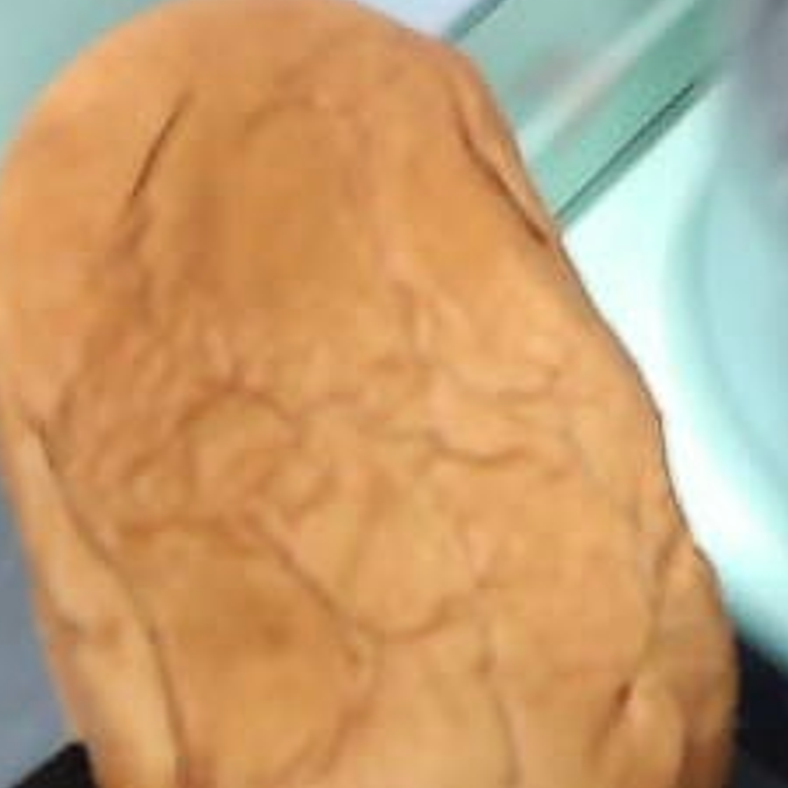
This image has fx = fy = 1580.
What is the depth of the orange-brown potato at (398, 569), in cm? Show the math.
Physical size: about 4.5 cm
Edge pixels: (46, 651), (681, 505)
Size in pixels = sqrt((681 - 46)^2 + (651 - 505)^2) = 652 px
Depth = focal length * physical size / size in pixels = 1580 * 4.5 / 652 = 10.9 cm
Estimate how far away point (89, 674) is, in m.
0.10
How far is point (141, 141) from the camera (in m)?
0.11
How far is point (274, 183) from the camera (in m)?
0.11
